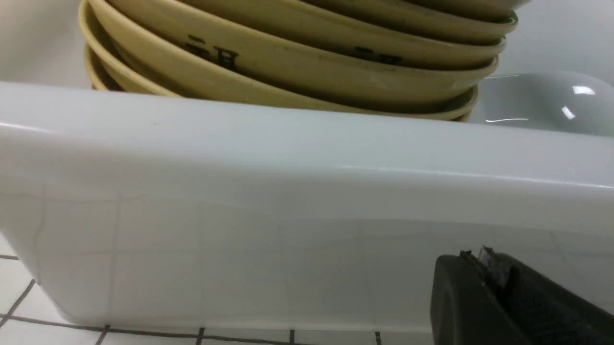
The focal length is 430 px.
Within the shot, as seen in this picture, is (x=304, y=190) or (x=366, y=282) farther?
(x=366, y=282)

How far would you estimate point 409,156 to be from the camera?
0.407 ft

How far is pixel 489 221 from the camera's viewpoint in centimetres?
13.0

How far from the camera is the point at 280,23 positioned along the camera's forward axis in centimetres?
14.4

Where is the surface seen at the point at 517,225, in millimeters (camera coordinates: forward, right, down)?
(133, 64, 15)

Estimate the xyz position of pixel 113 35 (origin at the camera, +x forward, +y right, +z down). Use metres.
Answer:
(0.174, -0.078, -0.057)

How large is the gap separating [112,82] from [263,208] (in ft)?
0.369

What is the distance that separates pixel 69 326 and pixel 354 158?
0.175 meters

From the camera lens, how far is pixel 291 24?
5.63 inches

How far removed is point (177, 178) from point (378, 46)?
83 mm

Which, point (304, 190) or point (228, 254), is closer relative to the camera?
point (304, 190)

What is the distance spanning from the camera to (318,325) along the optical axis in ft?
0.731

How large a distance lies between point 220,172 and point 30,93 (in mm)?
57

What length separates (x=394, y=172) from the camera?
120 millimetres

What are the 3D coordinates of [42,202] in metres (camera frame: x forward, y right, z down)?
(0.141, -0.086, 0.008)

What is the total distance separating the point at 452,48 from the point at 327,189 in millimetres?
82

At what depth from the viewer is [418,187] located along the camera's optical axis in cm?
12.1

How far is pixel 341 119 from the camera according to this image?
0.131 metres

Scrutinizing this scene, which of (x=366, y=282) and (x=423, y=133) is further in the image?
(x=366, y=282)

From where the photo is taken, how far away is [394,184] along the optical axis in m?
0.120

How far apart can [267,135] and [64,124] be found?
0.170ft
